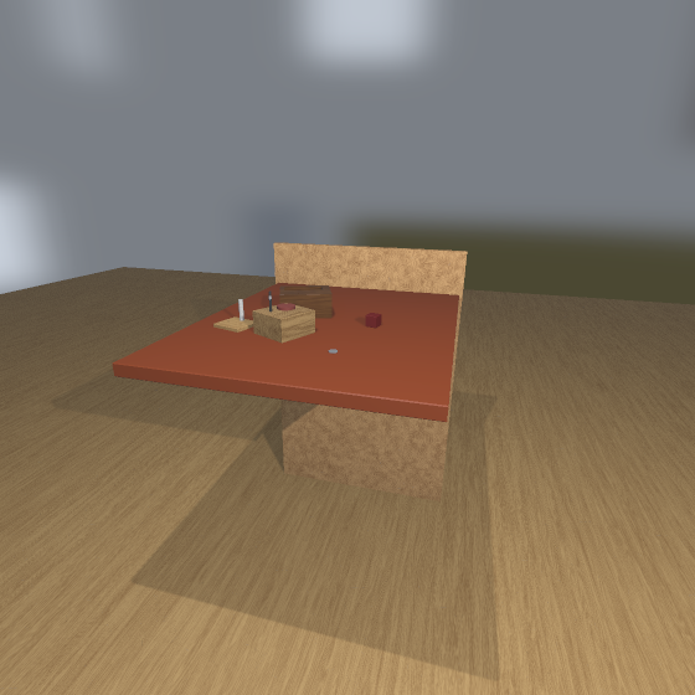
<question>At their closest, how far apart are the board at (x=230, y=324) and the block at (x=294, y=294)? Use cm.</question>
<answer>6.9</answer>
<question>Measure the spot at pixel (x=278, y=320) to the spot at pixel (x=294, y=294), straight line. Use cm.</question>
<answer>18.4</answer>
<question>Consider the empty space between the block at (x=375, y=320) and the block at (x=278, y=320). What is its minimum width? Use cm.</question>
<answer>13.0</answer>
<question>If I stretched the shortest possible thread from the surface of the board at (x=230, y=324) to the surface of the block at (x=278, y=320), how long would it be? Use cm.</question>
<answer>3.5</answer>
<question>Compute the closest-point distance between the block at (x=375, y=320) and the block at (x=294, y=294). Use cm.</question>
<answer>10.9</answer>
